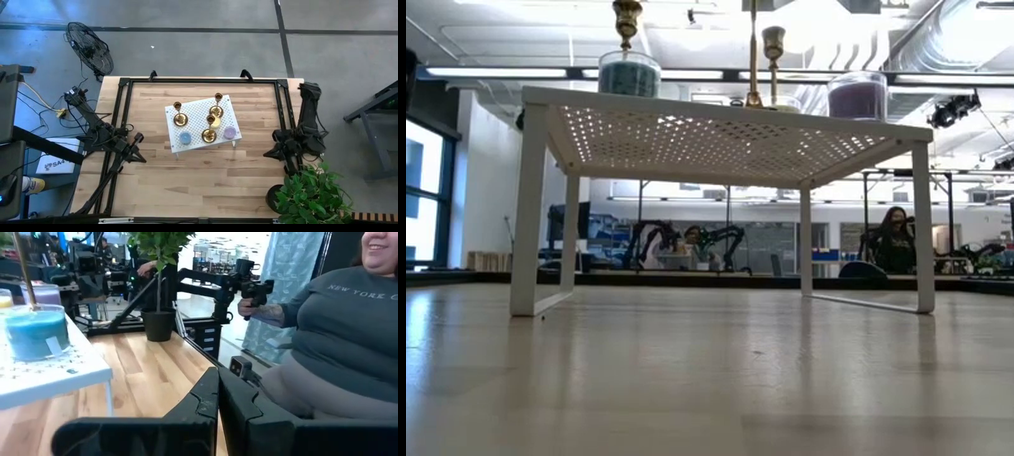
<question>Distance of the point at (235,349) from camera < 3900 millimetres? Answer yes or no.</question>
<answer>yes</answer>
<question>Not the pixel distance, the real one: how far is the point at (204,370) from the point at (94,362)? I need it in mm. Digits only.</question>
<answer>329</answer>
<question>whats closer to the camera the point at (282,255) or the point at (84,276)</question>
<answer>point at (84,276)</answer>
